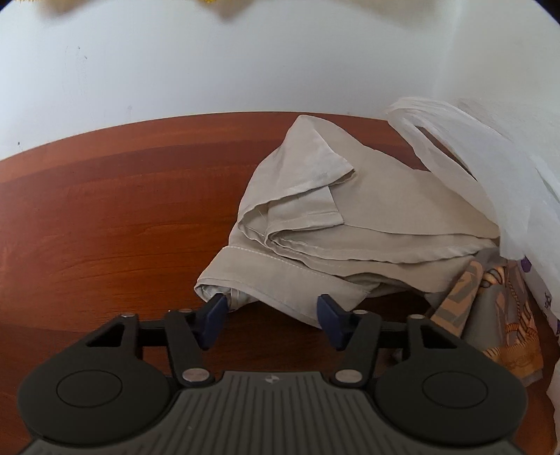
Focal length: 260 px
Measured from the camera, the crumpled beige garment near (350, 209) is 9 inches away.
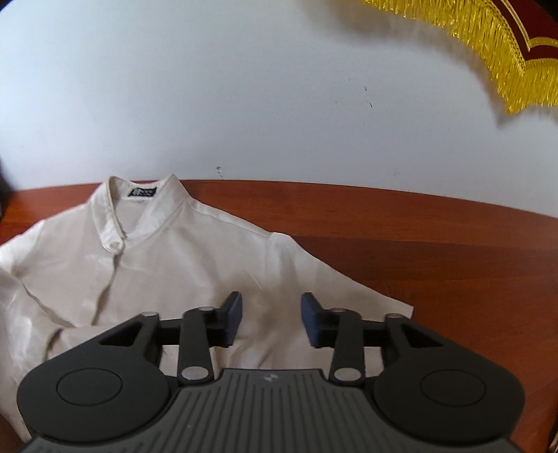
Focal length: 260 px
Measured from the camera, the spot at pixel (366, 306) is 10 inches away.
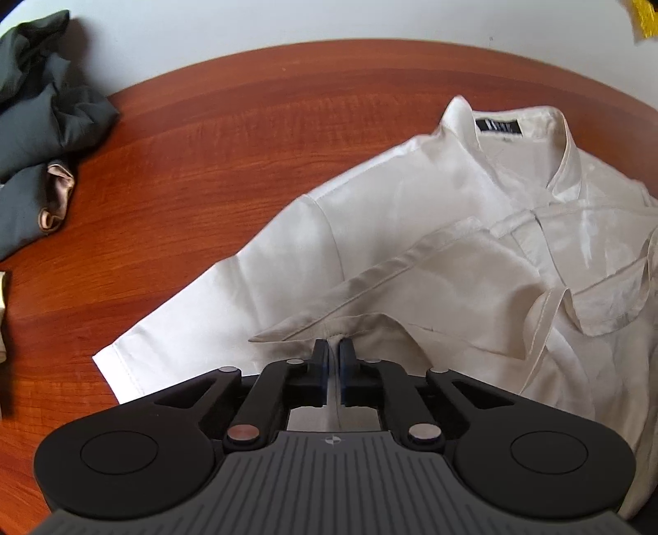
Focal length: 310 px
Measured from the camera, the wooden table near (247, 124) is 10 inches away.
